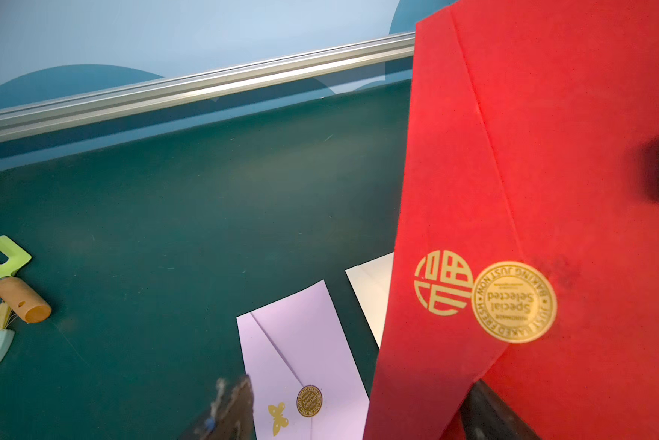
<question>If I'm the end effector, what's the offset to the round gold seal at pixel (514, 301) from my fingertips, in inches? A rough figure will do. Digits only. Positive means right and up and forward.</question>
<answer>[2, 1, 0]</answer>
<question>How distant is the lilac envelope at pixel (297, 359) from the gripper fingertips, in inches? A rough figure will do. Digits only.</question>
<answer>8</answer>
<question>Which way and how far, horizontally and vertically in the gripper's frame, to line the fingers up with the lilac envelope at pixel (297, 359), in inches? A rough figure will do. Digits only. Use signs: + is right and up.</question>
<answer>[-2, -6]</answer>
